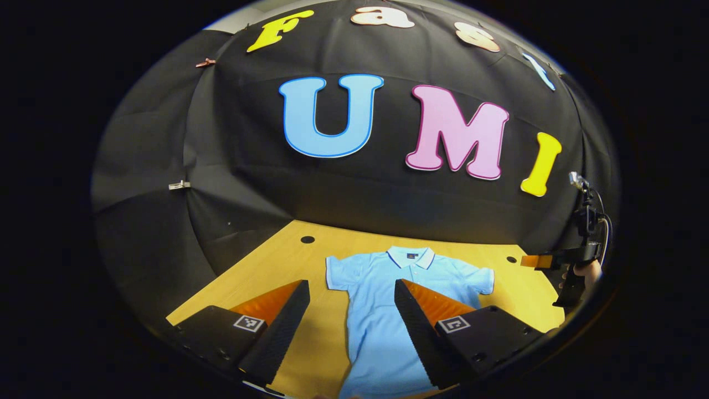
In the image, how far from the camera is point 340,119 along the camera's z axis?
0.482m

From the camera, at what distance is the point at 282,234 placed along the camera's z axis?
0.636 m

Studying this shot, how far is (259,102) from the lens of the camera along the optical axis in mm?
484

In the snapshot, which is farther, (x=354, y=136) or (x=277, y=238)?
(x=277, y=238)

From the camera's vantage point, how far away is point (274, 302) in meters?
0.100

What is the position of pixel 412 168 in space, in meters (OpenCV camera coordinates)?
(0.181, -0.123, 0.513)

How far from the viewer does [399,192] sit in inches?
22.26

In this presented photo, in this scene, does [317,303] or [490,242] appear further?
[490,242]

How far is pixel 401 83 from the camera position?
396 millimetres

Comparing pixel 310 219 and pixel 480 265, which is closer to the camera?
pixel 480 265

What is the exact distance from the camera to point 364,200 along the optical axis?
0.612 m

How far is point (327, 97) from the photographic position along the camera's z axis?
0.456 metres

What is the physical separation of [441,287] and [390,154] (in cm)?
45.5

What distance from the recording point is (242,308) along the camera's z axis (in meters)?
0.081

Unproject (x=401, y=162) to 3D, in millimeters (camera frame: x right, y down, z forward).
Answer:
(146, -144, 513)

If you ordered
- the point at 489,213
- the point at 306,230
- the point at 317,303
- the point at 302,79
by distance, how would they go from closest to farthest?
the point at 317,303 → the point at 302,79 → the point at 489,213 → the point at 306,230

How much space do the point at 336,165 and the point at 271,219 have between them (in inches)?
16.39

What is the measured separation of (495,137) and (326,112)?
21.59 inches

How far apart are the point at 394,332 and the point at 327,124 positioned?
2.099ft

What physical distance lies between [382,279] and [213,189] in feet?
2.389

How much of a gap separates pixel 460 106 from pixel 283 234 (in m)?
0.792

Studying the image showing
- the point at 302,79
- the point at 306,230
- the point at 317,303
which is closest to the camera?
the point at 317,303

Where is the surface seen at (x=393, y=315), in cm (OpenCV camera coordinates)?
(8.6, 27.4, 30.7)
